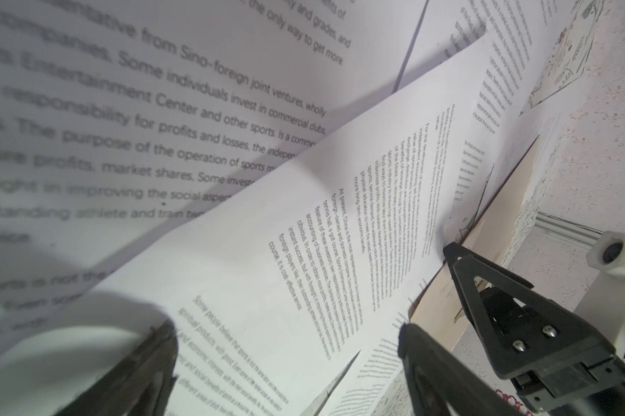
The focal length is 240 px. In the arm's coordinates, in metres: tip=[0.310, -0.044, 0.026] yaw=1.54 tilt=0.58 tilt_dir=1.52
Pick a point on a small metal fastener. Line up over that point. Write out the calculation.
Small metal fastener: pixel (548, 330)
Where the gripper would land: (260, 293)
Offset right in the picture ≈ 0.174 m
Offset up in the picture ≈ -0.061 m
Picture right, in the arm's axes = (cos(yaw), sin(yaw)) = (cos(1.54), sin(1.54)) = (0.031, 1.000)
Picture up, in the arm's axes = (-sin(yaw), cos(yaw)) = (-1.000, 0.031)
Move = offset right × picture right + offset up × picture up = 0.174 × (0.031, 1.000) + (-0.061) × (-1.000, 0.031) = (0.066, 0.172) m
Target = tip + move = (0.310, -0.044) + (0.066, 0.172) = (0.376, 0.128) m
Length of the move = √(0.066² + 0.172²) = 0.184 m
Lined up before moving (within 0.02 m)? 0.184 ≥ 0.02, so no
